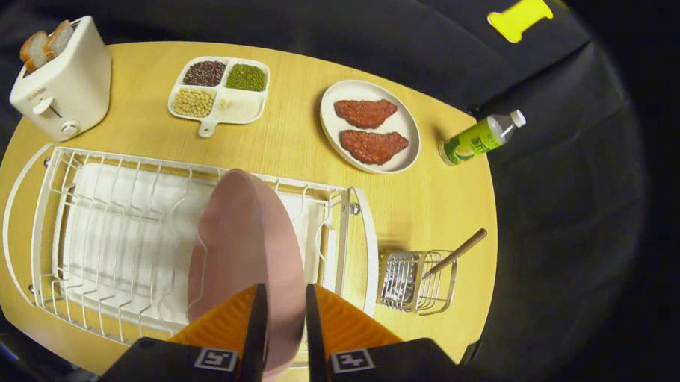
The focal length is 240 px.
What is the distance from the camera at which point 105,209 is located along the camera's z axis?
0.679ft

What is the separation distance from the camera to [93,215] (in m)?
0.20

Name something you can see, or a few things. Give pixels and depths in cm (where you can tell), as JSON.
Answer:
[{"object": "white wire dish rack", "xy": [109, 241]}, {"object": "spoon", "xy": [456, 251], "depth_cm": 29.3}, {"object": "pink plate", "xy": [243, 241]}, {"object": "round wooden table", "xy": [288, 137], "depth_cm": 36.1}, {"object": "small wire basket", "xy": [415, 280]}]

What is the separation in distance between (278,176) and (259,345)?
0.28 meters

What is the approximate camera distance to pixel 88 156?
19.2cm

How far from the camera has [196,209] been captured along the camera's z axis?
0.879ft

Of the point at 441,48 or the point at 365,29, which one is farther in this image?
the point at 441,48

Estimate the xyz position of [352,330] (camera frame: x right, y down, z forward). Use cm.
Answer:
(0.8, 6.8, 8.8)

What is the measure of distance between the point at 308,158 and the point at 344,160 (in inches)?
2.37

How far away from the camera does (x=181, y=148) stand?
0.28 metres

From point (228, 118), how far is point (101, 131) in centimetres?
21.9

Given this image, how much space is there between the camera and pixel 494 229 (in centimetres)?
53.0

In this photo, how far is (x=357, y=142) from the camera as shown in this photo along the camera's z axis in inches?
15.35

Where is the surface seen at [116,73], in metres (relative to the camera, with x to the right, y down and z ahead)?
(-0.399, -0.262, 0.254)

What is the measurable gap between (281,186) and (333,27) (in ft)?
1.36

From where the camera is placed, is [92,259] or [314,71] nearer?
[92,259]

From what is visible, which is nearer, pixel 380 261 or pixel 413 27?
pixel 380 261

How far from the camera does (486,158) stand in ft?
1.95
